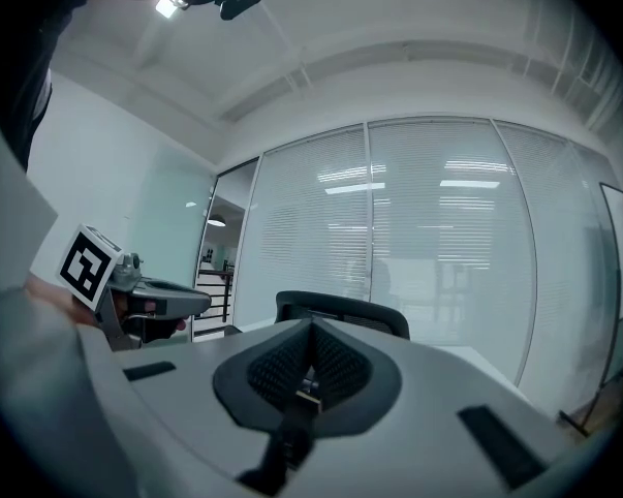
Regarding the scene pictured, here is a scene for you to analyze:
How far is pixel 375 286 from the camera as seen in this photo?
0.835 metres

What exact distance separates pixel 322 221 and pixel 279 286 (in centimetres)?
55.4

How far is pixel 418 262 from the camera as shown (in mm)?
756

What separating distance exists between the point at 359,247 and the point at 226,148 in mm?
2317

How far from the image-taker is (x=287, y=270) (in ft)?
3.577

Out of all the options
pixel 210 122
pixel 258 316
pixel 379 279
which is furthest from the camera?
pixel 210 122

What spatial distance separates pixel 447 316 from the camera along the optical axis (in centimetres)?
63.3

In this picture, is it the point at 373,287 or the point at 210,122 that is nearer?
the point at 373,287

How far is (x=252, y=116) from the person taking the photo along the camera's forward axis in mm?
1791

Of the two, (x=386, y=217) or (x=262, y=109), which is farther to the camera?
(x=262, y=109)

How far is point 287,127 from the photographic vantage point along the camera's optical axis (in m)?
1.386

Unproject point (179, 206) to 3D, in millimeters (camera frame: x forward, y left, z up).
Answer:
(1462, 1550, 497)

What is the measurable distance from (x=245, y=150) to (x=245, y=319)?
1.862 metres

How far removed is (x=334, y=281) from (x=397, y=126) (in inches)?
49.59

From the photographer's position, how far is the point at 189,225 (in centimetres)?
159.7

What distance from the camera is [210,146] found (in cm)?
169.6

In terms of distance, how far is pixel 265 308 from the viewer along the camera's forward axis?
1106 mm

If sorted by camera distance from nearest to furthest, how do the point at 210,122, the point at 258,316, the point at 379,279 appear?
the point at 379,279 < the point at 258,316 < the point at 210,122

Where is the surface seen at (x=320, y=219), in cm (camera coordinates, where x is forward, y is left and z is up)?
(105.9, -6.4, 20.3)

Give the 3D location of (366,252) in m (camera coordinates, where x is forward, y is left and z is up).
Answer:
(0.891, -0.323, -0.022)

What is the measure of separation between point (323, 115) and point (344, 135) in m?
0.402

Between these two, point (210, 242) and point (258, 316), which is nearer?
point (258, 316)

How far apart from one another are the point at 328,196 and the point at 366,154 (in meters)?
0.428
